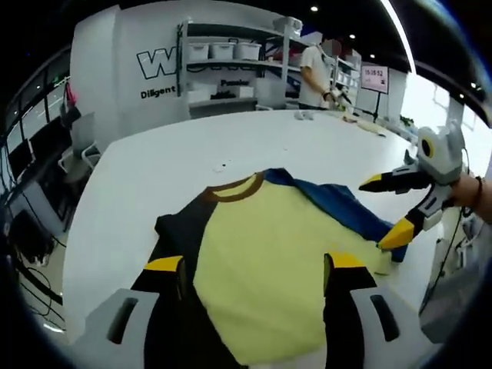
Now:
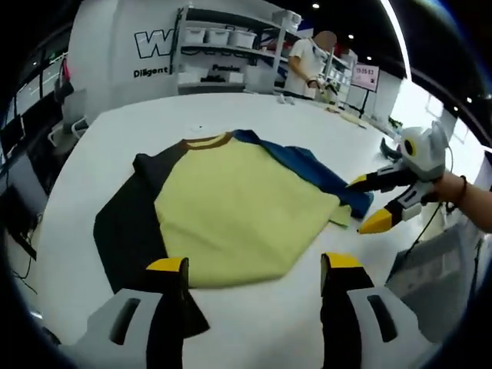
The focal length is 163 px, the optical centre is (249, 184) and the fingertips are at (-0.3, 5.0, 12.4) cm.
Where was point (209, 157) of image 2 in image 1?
[242, 209]
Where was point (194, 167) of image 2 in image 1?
[227, 225]
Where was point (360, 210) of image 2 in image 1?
[400, 254]
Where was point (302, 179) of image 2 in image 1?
[343, 227]
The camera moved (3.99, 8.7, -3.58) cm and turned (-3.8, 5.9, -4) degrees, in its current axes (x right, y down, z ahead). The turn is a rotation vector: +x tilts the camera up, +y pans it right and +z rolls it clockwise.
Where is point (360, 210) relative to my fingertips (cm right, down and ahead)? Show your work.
In image 1: (400, 254)
Lens distortion: too large to triangulate
Depth ≈ 25.7 cm
Right of the camera ≈ 21.1 cm
Down from the camera ≈ 5.0 cm
Offset = (right, down, depth) − fingertips = (21.1, 5.0, 25.7) − (-0.3, 5.0, 12.4) = (21.4, 0.0, 13.3) cm
Would closing now pinch that exact spot? no
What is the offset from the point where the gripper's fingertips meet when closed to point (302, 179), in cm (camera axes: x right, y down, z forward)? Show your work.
In image 1: (343, 227)
Lens distortion: too large to triangulate
Depth ≈ 33.0 cm
Right of the camera ≈ 11.1 cm
Down from the camera ≈ -1.0 cm
Offset = (right, down, depth) − fingertips = (11.1, -1.0, 33.0) − (-0.3, 5.0, 12.4) = (11.4, -6.0, 20.6) cm
Would closing now pinch that exact spot? no
